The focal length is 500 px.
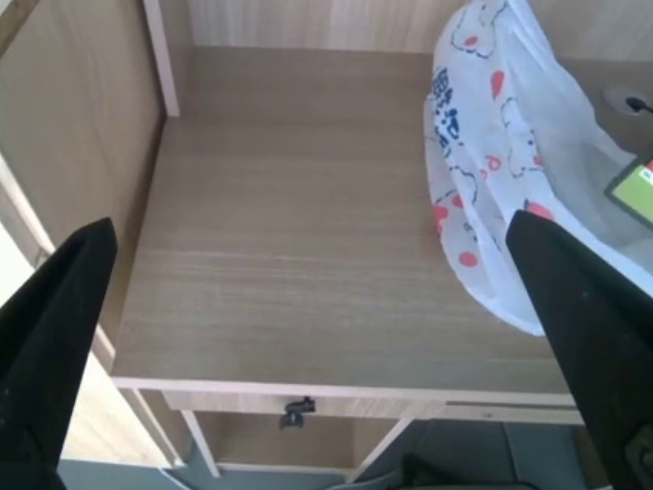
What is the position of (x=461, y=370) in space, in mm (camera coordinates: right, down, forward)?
(111, 106, 445)

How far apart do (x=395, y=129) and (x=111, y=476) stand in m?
0.853

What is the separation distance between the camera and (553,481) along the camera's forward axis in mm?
1066

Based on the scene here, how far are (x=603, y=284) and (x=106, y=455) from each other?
3.163 feet

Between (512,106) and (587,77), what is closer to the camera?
(512,106)

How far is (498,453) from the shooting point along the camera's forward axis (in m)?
1.080

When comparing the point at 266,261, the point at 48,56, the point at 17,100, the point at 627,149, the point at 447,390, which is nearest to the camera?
the point at 17,100

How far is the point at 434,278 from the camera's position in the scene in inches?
19.48

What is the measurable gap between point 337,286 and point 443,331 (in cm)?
10.0

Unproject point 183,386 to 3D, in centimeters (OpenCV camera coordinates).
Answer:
(-12.0, 11.9, 41.6)

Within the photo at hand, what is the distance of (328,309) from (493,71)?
0.838ft

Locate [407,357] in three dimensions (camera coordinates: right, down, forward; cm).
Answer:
(6.7, 9.6, 44.6)

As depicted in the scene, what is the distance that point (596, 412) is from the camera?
103 millimetres

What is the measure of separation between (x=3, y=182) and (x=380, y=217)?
34.7 cm

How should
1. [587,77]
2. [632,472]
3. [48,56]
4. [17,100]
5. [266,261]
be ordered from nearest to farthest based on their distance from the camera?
[632,472]
[17,100]
[48,56]
[266,261]
[587,77]

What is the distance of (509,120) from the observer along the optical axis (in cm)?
44.6

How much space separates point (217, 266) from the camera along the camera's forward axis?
0.474m

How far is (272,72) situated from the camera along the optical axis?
64.4cm

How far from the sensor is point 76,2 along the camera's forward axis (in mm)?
343

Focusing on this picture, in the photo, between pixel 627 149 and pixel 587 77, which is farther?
pixel 587 77

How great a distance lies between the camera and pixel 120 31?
1.418 feet

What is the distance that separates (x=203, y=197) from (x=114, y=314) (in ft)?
0.484
